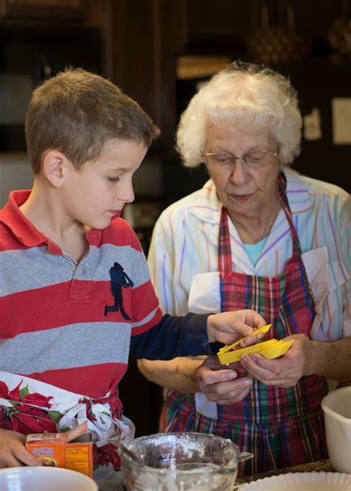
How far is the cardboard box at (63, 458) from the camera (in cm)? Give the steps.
Endpoints: (26, 447), (92, 457)
Physical size ≈ 8.0 cm
Apparent size = √((92 - 26)² + (457 - 447)²) = 67 px
Focal length ≈ 1230 px
Depth = focal length · physical size / apparent size = 1230 · 8.0 / 67 = 146.9 cm
